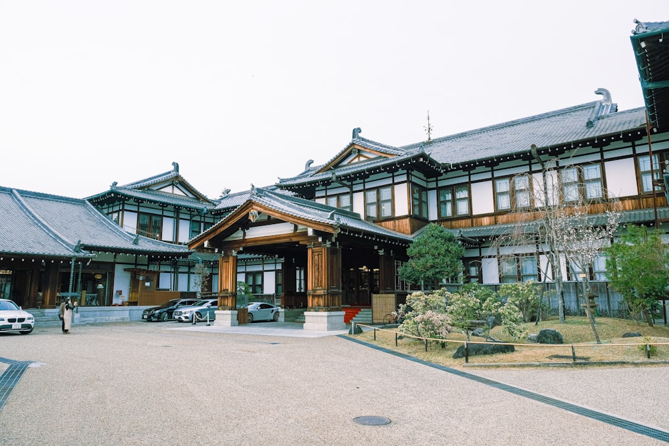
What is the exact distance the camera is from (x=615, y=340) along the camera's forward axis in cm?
1246

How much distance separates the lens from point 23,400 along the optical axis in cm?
707

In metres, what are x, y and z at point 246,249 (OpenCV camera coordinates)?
(-4.42, 1.34, 22.95)

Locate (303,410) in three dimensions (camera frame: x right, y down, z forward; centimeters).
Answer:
(-45, 269, 655)

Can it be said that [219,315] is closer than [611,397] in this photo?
No

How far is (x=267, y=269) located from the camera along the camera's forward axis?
3444 cm

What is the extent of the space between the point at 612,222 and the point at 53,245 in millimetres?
27776

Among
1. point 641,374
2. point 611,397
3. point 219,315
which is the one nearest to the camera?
point 611,397

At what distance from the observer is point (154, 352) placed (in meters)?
12.6

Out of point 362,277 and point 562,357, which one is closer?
point 562,357

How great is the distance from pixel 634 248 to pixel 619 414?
9.70 m

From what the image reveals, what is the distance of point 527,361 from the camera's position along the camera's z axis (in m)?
10.1

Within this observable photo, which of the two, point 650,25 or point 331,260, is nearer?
point 650,25

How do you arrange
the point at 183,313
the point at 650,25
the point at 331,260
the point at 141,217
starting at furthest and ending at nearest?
the point at 141,217 → the point at 183,313 → the point at 331,260 → the point at 650,25

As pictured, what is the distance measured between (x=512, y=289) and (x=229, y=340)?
1027cm

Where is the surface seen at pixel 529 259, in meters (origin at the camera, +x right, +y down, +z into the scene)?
(9.27, 1.75, 21.75)

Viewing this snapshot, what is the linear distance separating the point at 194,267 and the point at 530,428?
109 feet

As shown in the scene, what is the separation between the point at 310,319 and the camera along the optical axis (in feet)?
61.7

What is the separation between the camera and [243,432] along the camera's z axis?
220 inches

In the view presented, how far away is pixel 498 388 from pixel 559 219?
8975 millimetres

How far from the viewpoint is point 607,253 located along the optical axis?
51.4 ft

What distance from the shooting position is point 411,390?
7.97 meters

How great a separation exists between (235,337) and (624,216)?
1667 centimetres
